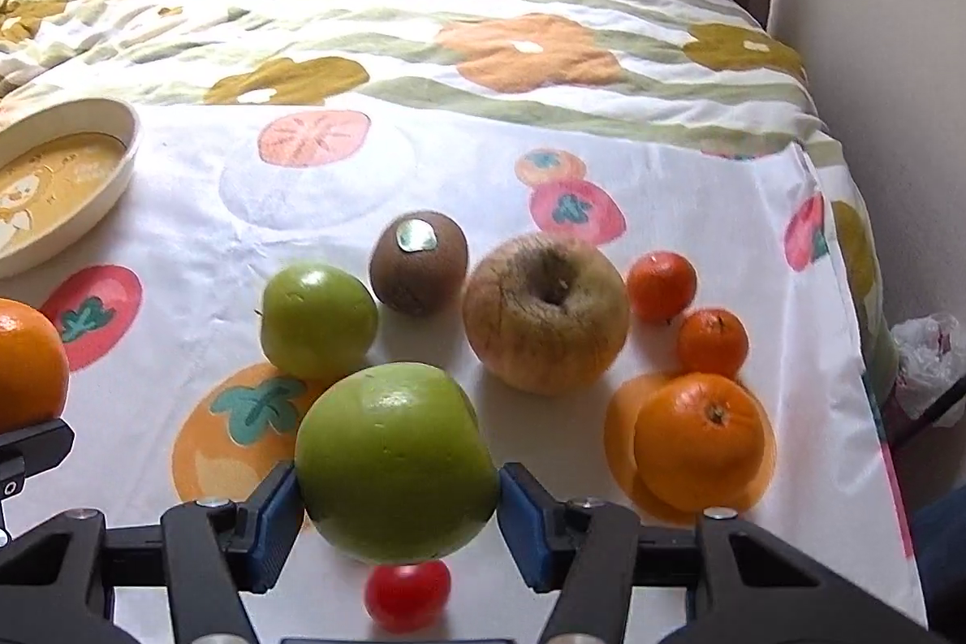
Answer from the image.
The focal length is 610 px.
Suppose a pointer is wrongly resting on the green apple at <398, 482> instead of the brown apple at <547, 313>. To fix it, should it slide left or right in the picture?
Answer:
right
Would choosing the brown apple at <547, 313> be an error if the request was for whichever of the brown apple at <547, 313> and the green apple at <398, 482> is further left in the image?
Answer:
yes
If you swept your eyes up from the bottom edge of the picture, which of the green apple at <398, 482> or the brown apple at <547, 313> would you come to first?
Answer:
the green apple
